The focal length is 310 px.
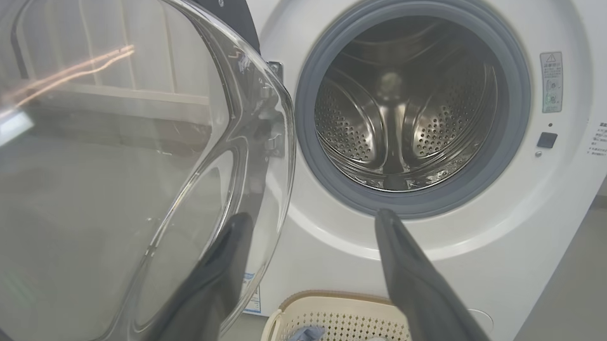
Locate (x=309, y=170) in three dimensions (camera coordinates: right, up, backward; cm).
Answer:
(0.9, -0.1, -50.6)

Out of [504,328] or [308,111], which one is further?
[504,328]

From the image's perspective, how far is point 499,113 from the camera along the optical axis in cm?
42.4

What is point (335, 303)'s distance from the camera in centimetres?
57.7

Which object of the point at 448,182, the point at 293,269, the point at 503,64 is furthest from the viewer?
the point at 293,269

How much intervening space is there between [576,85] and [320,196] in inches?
15.24

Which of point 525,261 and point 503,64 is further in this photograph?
point 525,261

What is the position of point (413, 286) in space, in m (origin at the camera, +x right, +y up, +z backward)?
(0.031, -0.033, -0.089)

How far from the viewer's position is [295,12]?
401mm

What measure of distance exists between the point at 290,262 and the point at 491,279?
13.76 inches

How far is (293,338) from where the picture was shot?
555 millimetres

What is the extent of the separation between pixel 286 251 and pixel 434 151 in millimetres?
306

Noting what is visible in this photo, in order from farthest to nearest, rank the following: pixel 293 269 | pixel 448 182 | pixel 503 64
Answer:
1. pixel 293 269
2. pixel 448 182
3. pixel 503 64

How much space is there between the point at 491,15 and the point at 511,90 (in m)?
0.103

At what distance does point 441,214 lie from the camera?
0.503m

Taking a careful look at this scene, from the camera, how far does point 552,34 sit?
359 mm

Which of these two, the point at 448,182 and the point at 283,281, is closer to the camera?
the point at 448,182

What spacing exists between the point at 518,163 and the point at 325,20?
1.130ft

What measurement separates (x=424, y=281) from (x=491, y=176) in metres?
0.450

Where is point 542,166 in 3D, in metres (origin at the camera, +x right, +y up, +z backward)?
(0.348, 0.006, -0.436)

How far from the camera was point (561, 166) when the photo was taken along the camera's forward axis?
42.4 centimetres

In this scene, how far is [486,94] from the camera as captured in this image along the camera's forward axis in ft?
1.410

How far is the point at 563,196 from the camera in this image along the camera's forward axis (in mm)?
433
